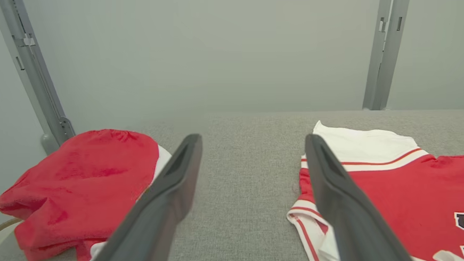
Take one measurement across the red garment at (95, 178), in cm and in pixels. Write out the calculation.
Actual size ≈ 19.3 cm
Edge pixels: (22, 250), (141, 134)
Size in the image = sqrt((141 - 22)^2 + (250 - 134)^2) = 166 px
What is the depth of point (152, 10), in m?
0.696
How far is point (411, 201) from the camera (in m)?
0.265
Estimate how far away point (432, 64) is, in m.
0.723
